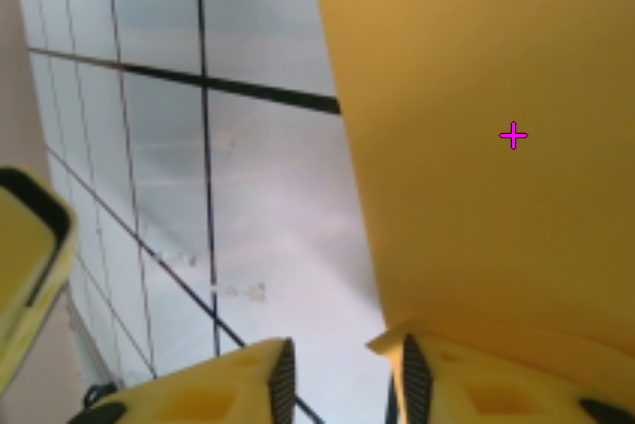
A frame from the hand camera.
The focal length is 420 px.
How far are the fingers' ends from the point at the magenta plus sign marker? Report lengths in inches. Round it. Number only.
2
